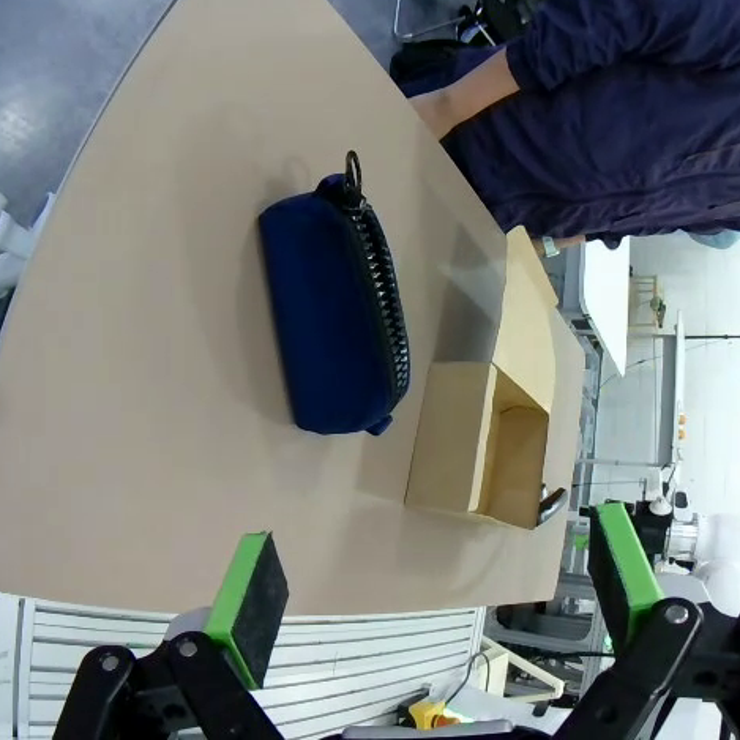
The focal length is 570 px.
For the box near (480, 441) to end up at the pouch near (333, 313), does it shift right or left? left
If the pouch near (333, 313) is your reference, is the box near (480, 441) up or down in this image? down
